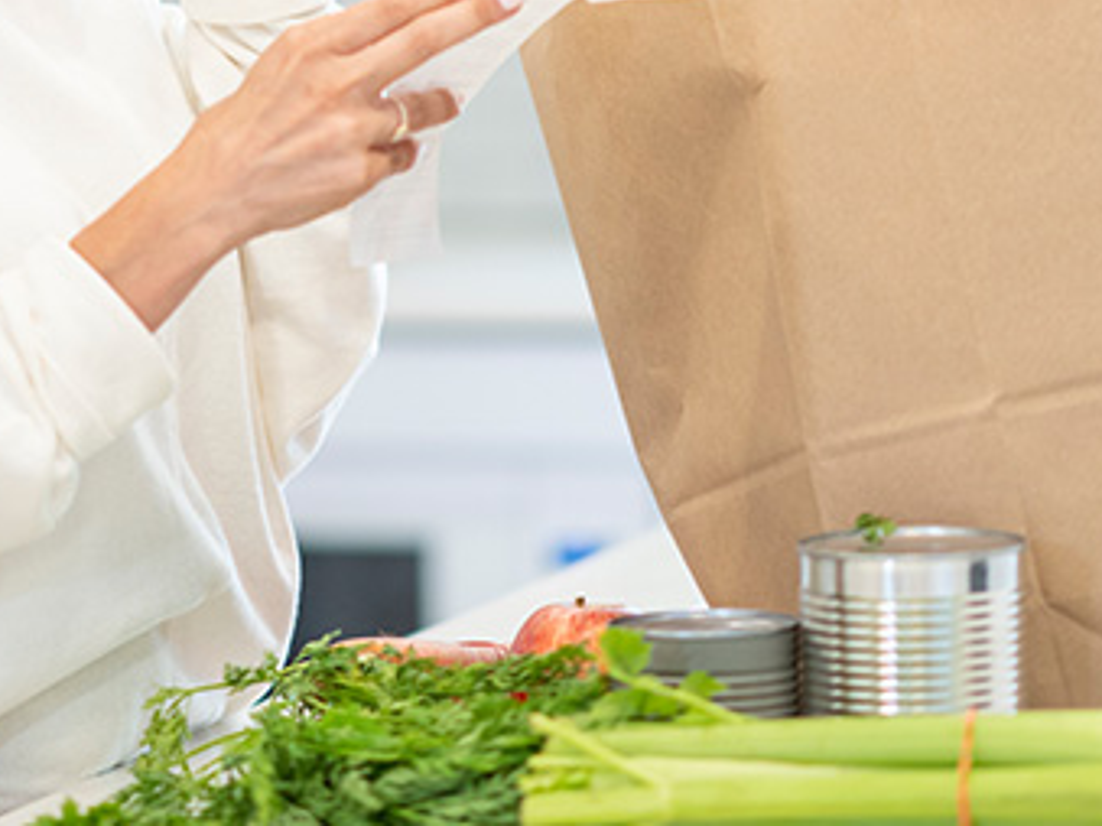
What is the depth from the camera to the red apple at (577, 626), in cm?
277.3
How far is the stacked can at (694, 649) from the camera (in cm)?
257.8
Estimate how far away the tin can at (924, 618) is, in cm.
257.2
